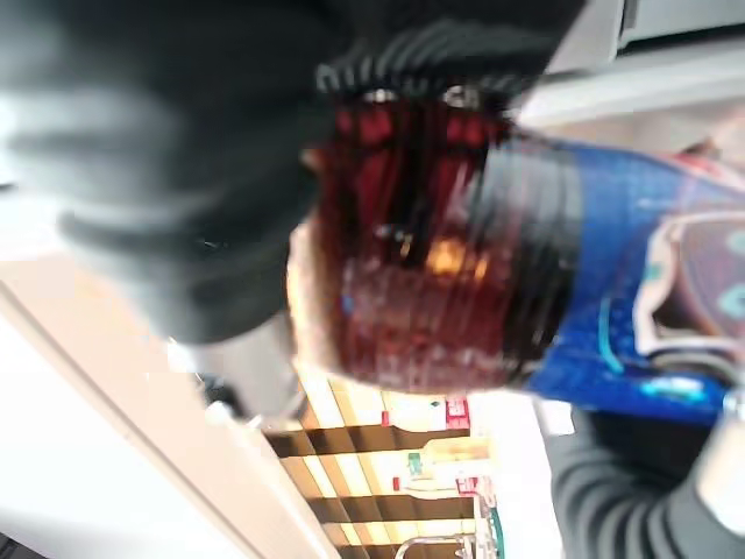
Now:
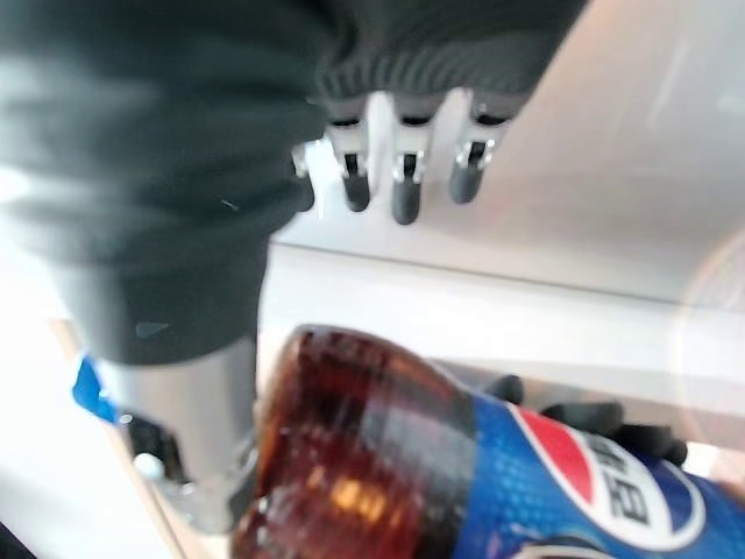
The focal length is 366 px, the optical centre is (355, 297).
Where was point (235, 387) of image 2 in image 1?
on the gripper
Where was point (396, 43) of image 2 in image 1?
on the gripper
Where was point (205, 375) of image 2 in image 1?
on the gripper
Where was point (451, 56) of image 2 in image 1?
on the gripper
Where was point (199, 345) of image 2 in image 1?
on the gripper
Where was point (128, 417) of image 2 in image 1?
on the gripper
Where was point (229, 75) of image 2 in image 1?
on the gripper
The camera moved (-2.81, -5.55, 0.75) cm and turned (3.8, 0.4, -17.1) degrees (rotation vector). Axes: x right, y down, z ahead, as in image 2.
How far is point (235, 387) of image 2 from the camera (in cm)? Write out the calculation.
Match in image 1: it moves with the camera, so can't triangulate
Depth: about 7.0 cm
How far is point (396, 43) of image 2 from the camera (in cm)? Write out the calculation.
Match in image 1: it moves with the camera, so can't triangulate
Depth: about 6.1 cm
